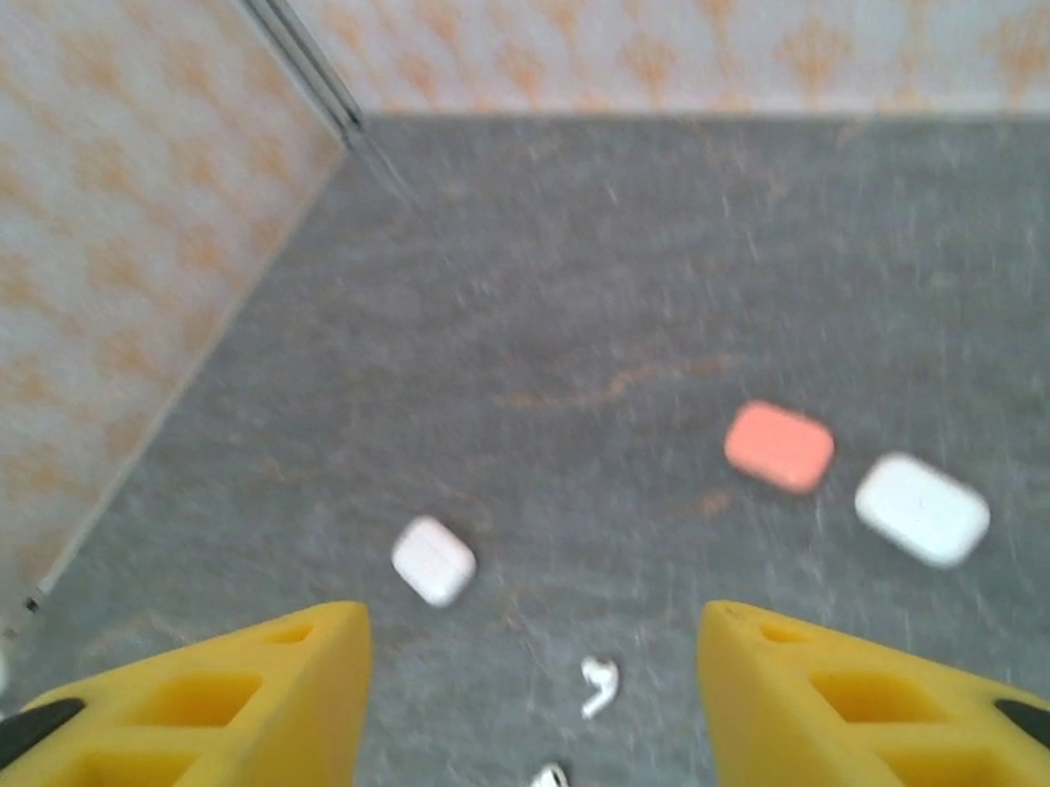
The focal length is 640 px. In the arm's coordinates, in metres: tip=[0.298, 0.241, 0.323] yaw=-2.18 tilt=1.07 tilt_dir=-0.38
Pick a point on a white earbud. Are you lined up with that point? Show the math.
White earbud: pixel (599, 673)
Going straight down, the gripper lands at: (755, 749)
Gap right in the picture ≈ -0.080 m
Gap up in the picture ≈ 0.041 m
Picture right, in the arm's axes = (cos(yaw), sin(yaw)) = (cos(-2.18), sin(-2.18)) = (-0.572, -0.820)
Picture up, in the arm's axes = (-sin(yaw), cos(yaw)) = (0.820, -0.572)
Move = gap right × picture right + gap up × picture up = -0.080 × (-0.572, -0.820) + 0.041 × (0.820, -0.572) = (0.079, 0.042) m
Goal = tip + move = (0.298, 0.241) + (0.079, 0.042) = (0.377, 0.283) m
Length of the move = √(0.079² + 0.042²) = 0.089 m
Lined up (within 0.02 m)? 0.089 ≥ 0.02, so no
